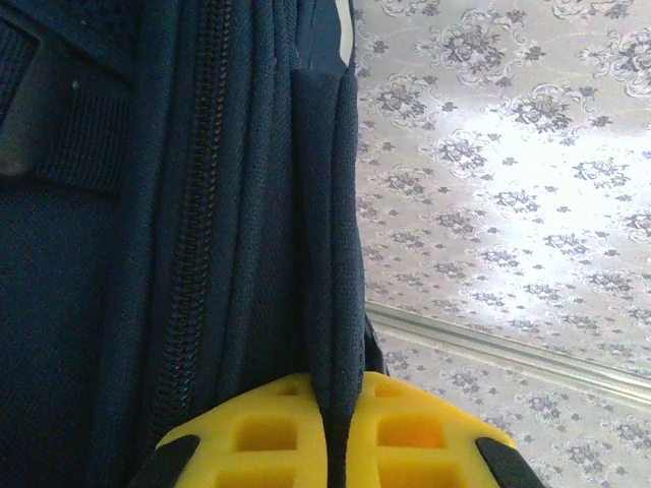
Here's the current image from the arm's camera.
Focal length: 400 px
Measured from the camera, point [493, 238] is 20.7in away.
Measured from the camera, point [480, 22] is 12.5in away.
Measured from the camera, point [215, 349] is 3.0in away.
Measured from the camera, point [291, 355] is 3.5in away.
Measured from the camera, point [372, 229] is 24.3in away.
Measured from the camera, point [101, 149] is 3.2in away.
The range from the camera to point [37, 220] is 3.1in.
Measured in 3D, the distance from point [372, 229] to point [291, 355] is 21.2in.
